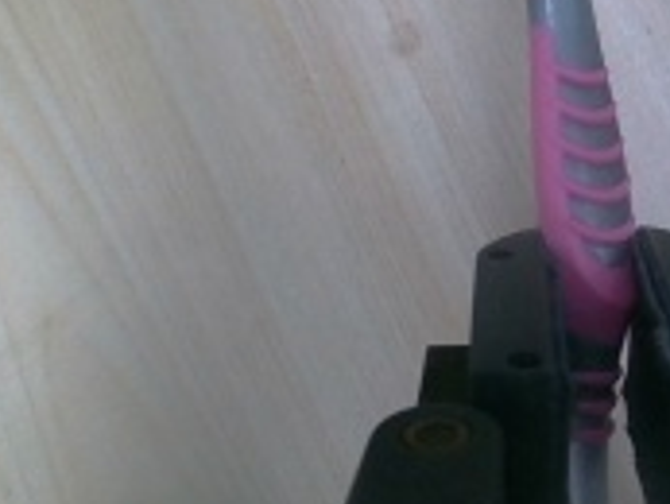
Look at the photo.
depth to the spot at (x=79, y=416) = 16.5 centimeters
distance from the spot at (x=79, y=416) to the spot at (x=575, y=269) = 10.6 centimeters
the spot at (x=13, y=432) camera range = 16.8 centimeters
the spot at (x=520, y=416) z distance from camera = 7.4 centimeters
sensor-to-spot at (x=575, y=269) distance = 9.3 centimeters
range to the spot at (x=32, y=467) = 16.8 centimeters
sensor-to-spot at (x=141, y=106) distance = 16.4 centimeters
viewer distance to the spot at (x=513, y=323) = 8.2 centimeters
